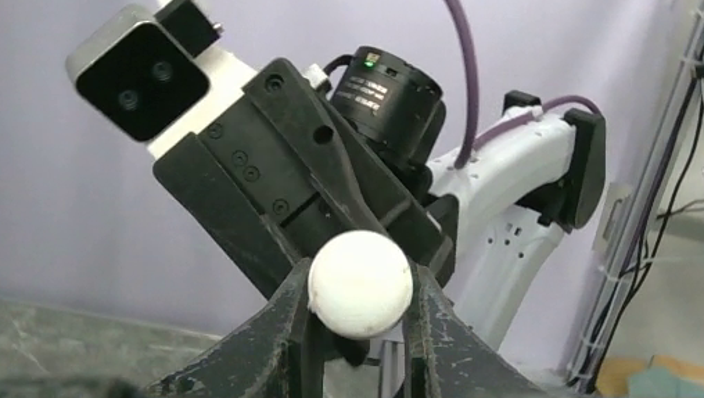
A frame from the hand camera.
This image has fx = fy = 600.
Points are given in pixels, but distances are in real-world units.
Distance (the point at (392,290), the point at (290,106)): 139 mm.
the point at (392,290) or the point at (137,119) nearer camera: The point at (392,290).
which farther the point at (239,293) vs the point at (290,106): The point at (239,293).
